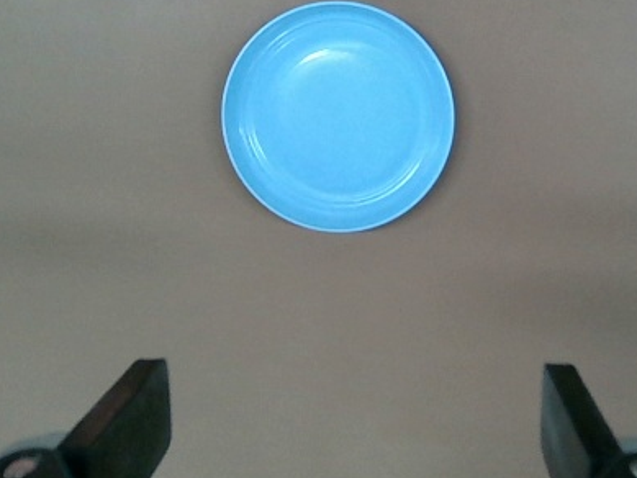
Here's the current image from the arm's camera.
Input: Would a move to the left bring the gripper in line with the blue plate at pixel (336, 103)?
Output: Yes.
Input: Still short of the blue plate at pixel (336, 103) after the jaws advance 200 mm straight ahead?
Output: Yes.
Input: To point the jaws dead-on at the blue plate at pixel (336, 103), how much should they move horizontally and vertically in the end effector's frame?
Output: Left 44 mm, up 53 mm.
